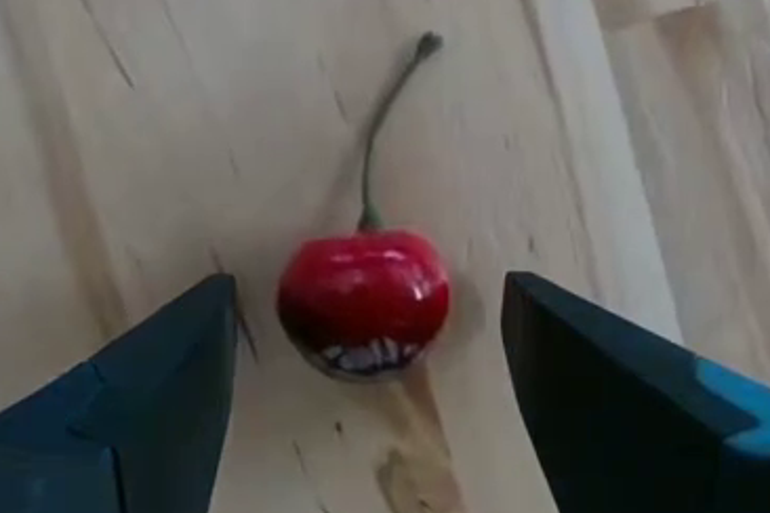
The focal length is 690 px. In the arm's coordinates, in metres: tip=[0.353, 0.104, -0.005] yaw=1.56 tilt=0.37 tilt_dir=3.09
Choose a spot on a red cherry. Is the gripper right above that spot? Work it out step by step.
Red cherry: at (365, 291)
Spot straight below the gripper: (370, 301)
Gap right in the picture ≈ -0.002 m
Gap up in the picture ≈ 0.003 m
Picture right, in the arm's axes = (cos(yaw), sin(yaw)) = (cos(1.56), sin(1.56)) = (0.011, 1.000)
Picture up, in the arm's axes = (-sin(yaw), cos(yaw)) = (-1.000, 0.011)
Move = gap right × picture right + gap up × picture up = -0.002 × (0.011, 1.000) + 0.003 × (-1.000, 0.011) = (-0.003, -0.002) m
Target = tip + move = (0.353, 0.104) + (-0.003, -0.002) = (0.350, 0.102) m
Length of the move = √((-0.003)² + (-0.002)²) = 0.004 m
Lined up (within 0.02 m)? 0.004 < 0.02, so yes
